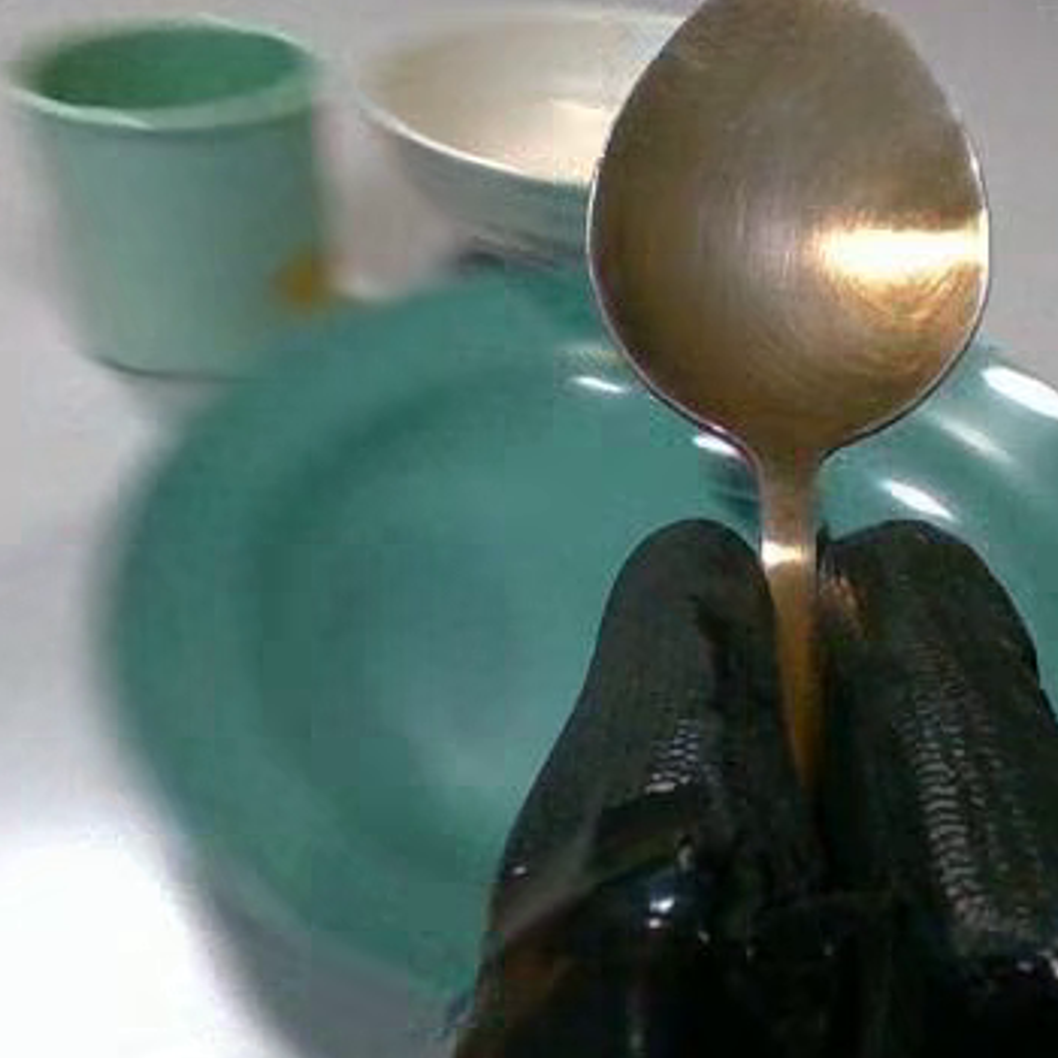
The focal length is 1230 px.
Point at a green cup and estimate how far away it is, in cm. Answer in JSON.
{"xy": [176, 179], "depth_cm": 30.3}
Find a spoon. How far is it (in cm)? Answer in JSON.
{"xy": [787, 210], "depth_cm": 12.4}
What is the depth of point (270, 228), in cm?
32.3
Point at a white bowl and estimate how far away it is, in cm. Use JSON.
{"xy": [512, 113], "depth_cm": 42.4}
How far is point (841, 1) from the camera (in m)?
0.130
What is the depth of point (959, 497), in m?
0.301
